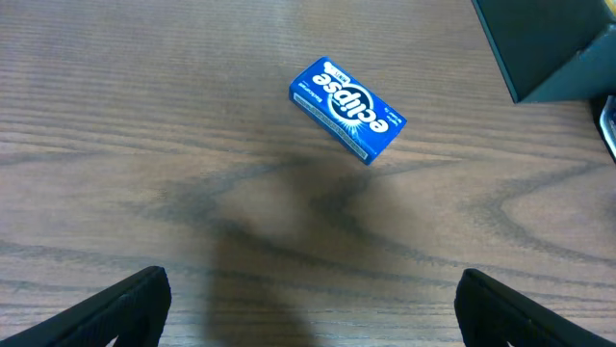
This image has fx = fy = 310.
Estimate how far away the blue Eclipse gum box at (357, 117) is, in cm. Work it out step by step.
Actual size ≈ 7.6 cm
Edge pixels: (304, 71), (388, 144)
Size in the image = √((388 - 304)² + (144 - 71)²) = 111 px
Distance = focal length × actual size / size in the image = 310 × 7.6 / 111 = 21.2 cm
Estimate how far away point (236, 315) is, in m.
0.181
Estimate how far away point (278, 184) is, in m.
0.211
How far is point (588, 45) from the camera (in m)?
0.197
